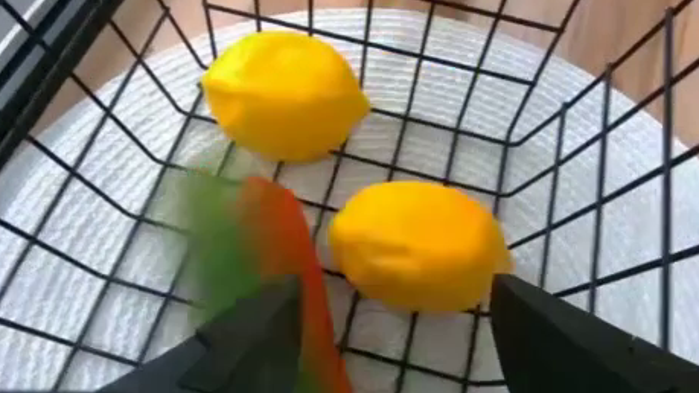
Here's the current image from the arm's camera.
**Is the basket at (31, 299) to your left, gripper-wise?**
Yes

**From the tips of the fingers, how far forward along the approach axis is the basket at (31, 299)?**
0.081 m

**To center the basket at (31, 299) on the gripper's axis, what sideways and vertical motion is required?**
Left by 0.147 m, down by 0.048 m

